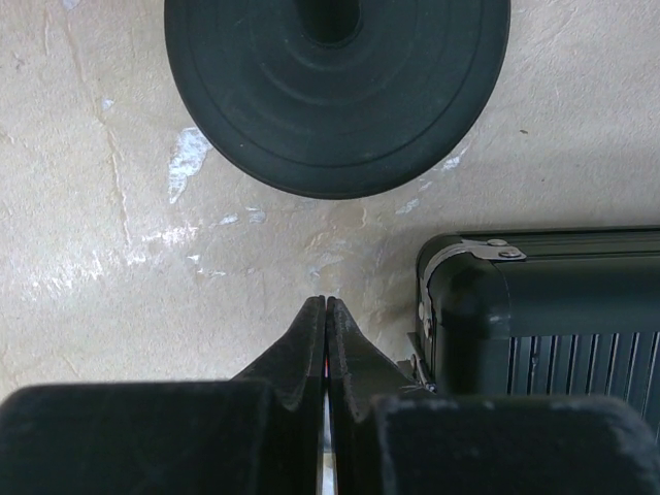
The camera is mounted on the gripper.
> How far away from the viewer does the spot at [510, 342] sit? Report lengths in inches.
4.3 inches
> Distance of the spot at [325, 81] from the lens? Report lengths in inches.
5.6 inches
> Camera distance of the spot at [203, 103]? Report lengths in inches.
5.8 inches
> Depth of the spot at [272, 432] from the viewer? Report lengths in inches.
1.5 inches
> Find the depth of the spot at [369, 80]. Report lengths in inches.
5.6 inches
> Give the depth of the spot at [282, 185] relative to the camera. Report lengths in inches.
6.1 inches
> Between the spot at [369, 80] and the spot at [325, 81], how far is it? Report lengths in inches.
0.6 inches
